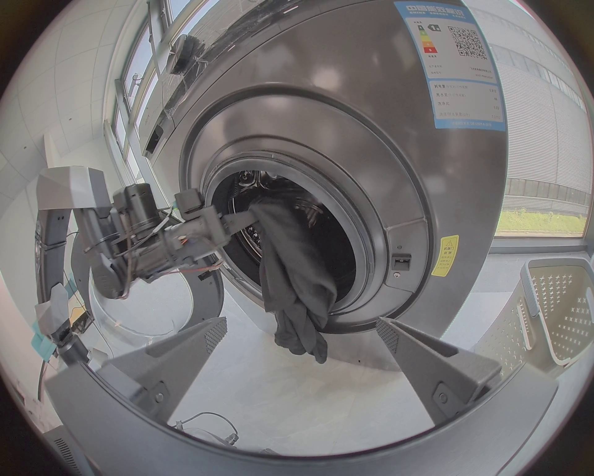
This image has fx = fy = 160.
Q1. Camera distance of the point at (192,169)?
A1. 22.8 centimeters

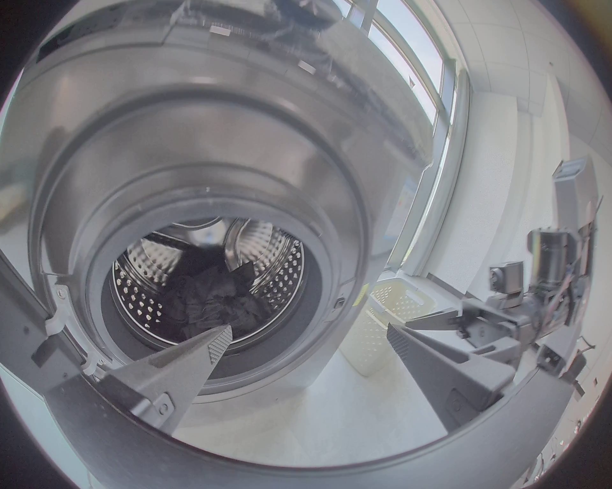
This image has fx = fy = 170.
Q2. Camera distance of the clothes located at (213,300)?
A2. 29.7 centimeters

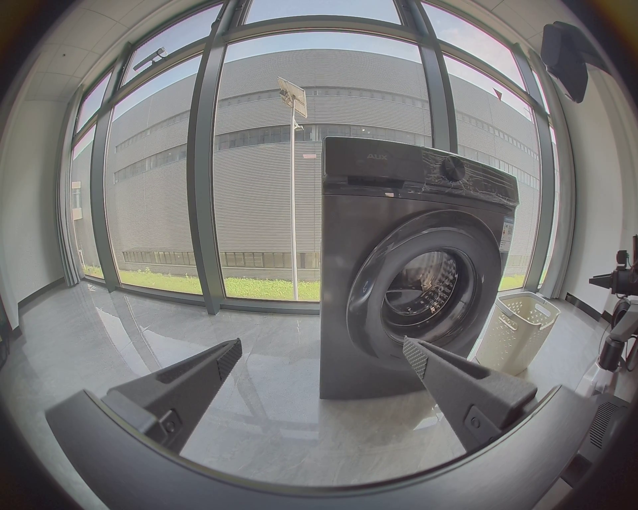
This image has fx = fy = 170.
Q3. Camera distance of the point at (315,156)?
A3. 89.2 centimeters

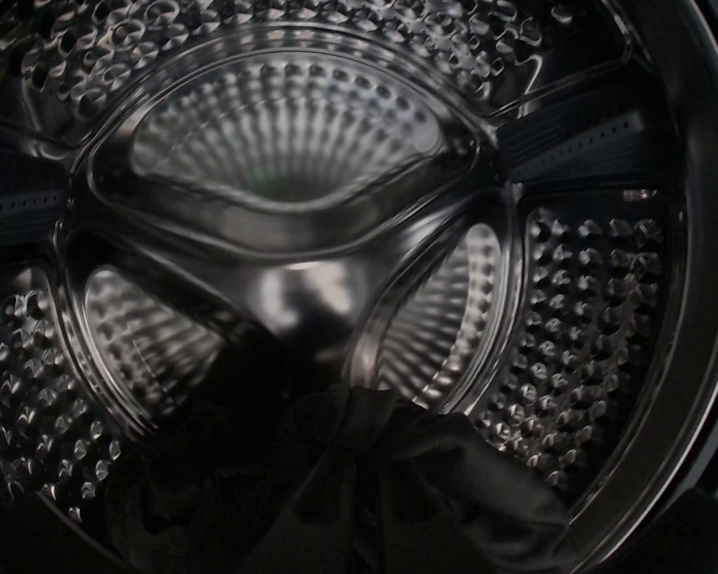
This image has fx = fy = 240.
Q4. Camera distance of the point at (278,218)?
A4. 16.9 centimeters

